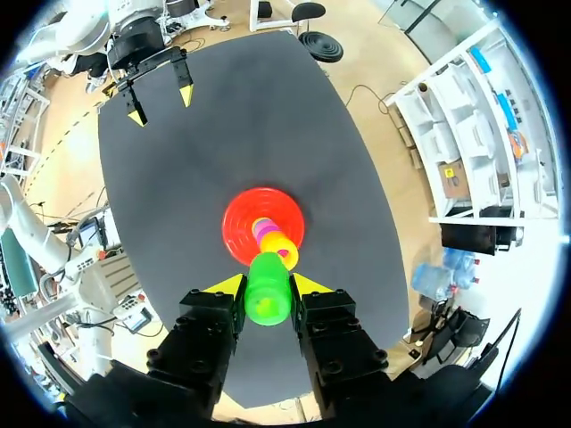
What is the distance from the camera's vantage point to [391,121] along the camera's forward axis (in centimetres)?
125.2

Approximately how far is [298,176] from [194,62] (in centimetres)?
44.2

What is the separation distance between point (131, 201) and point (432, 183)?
1751 mm

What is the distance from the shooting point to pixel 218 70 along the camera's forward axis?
38.8cm

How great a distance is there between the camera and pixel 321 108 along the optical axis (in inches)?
16.26

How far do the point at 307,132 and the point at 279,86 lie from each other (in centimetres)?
14.6

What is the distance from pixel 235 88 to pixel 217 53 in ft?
0.534

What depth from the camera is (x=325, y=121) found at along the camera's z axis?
1.357 ft

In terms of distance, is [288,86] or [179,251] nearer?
[179,251]

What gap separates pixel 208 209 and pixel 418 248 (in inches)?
66.83

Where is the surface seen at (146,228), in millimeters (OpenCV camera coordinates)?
(-303, 48, 371)

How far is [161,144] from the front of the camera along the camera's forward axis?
37.7 cm

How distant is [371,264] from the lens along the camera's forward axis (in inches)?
16.61

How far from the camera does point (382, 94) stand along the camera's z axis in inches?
49.07

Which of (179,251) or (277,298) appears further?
(179,251)

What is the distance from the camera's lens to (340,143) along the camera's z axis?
41.6 cm

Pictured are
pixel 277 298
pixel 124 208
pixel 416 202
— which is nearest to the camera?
pixel 277 298

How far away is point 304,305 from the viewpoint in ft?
0.257

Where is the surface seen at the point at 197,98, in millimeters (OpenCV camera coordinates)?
(-193, -275, 385)

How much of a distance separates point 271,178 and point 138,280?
0.425 metres

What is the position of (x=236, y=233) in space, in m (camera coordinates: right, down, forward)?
(-0.076, 0.050, 0.372)

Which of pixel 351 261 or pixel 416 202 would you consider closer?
pixel 351 261

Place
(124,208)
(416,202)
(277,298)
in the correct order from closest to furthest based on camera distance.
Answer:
(277,298) < (124,208) < (416,202)
